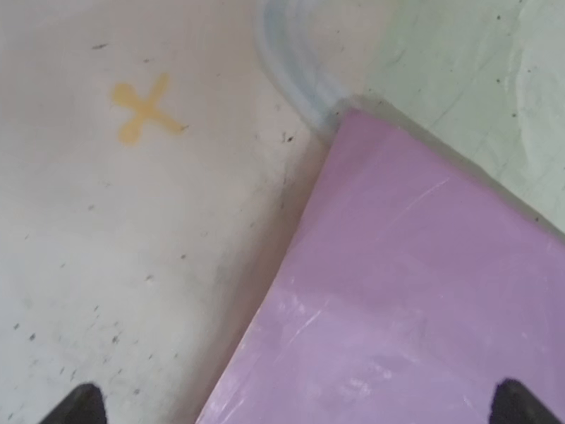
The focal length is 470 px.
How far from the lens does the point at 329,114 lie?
0.16 m

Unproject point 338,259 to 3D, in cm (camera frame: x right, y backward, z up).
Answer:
(2.0, -17.3, -1.5)

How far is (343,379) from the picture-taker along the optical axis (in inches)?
7.09

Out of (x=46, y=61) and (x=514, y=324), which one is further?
(x=514, y=324)

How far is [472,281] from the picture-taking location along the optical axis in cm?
18.6

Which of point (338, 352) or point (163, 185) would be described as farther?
point (338, 352)

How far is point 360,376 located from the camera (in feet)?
0.59

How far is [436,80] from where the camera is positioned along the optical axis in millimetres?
171

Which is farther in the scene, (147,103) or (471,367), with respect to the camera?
(471,367)

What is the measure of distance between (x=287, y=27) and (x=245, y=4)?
1.6 centimetres

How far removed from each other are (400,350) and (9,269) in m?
0.13

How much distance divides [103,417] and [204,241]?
66mm

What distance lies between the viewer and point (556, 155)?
18.7 centimetres

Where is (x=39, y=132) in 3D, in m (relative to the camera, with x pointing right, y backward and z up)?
(-0.073, -0.146, 0.023)

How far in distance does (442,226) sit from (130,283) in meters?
0.11

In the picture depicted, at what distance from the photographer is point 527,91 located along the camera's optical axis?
18.1cm

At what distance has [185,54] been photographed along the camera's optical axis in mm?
151

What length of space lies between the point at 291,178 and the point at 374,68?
4.8 cm

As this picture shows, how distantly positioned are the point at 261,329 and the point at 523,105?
0.420ft

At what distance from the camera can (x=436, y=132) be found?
0.572 ft

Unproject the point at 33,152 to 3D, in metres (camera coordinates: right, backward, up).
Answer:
(-0.075, -0.146, 0.018)
